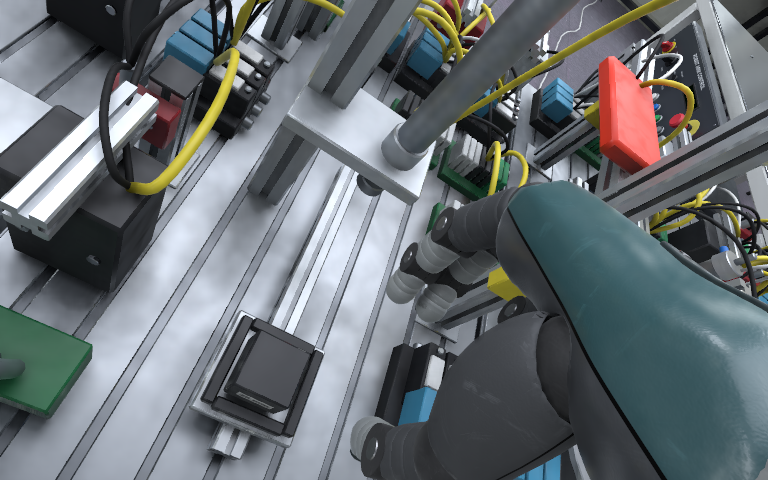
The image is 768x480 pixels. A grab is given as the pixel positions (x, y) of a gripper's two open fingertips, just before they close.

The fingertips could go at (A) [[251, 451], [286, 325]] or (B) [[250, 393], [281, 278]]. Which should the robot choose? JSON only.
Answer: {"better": "A", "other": "finger_hits_object"}

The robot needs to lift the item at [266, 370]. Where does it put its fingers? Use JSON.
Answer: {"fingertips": [[193, 359], [315, 410]]}

